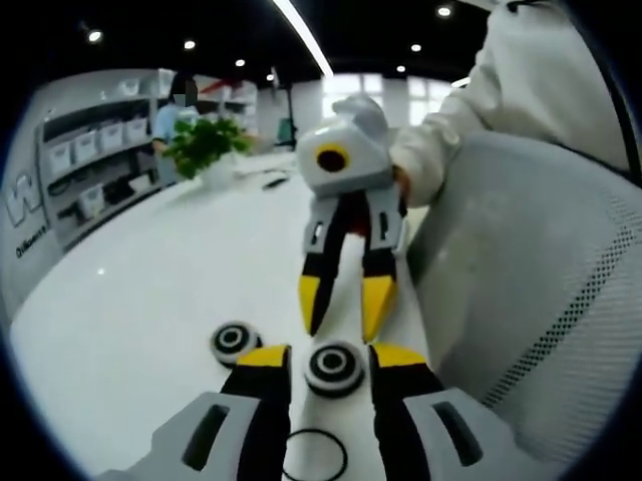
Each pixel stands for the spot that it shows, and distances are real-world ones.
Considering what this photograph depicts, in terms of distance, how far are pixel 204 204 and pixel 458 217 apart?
2.012ft

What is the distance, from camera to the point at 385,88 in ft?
12.08

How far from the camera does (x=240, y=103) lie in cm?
318.4

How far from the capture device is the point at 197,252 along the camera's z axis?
308mm

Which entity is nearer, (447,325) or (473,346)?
(473,346)

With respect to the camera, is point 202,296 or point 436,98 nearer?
point 202,296

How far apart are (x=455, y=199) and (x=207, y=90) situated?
4.00m

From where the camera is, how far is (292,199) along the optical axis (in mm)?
497

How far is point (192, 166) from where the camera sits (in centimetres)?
62.3

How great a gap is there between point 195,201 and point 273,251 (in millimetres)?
476

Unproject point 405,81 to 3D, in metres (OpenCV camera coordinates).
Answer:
(1.813, -3.699, 3.521)

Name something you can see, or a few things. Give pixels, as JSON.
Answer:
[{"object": "loose black rubber ring", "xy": [314, 454]}]

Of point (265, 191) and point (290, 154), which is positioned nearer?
point (265, 191)

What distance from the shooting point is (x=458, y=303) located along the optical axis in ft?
0.55

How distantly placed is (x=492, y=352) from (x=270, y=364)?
0.15 metres

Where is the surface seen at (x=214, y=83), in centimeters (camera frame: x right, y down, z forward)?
(-197.0, -286.0, 257.5)

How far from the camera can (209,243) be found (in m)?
0.33

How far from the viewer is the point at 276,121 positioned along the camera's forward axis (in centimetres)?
405.8
